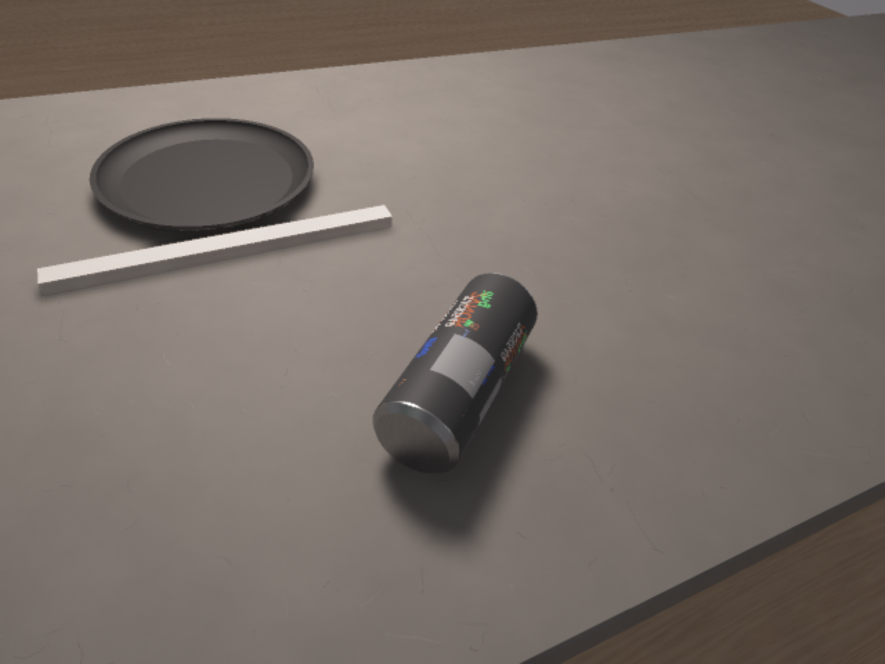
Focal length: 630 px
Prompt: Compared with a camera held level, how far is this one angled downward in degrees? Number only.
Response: 43

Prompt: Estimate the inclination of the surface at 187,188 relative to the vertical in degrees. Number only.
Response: 90

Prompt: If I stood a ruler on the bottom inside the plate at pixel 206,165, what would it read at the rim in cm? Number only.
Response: 1.2

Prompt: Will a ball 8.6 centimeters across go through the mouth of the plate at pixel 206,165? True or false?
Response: True.

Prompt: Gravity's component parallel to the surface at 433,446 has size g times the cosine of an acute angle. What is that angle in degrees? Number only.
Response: 0

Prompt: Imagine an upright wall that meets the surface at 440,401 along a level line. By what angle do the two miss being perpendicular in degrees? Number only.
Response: 19

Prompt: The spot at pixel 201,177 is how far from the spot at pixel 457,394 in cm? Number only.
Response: 35.5

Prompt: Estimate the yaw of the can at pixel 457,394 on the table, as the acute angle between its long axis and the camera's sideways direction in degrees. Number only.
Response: 65

